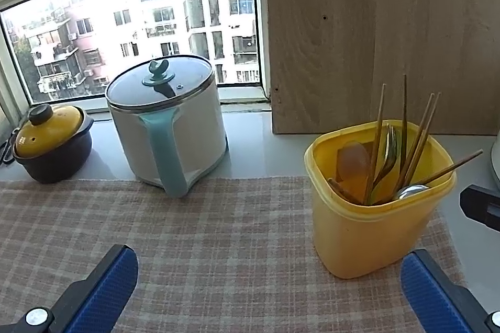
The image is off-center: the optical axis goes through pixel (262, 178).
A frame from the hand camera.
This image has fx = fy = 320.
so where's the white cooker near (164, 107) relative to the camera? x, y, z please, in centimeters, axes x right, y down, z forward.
-13.0, -6.5, 39.6

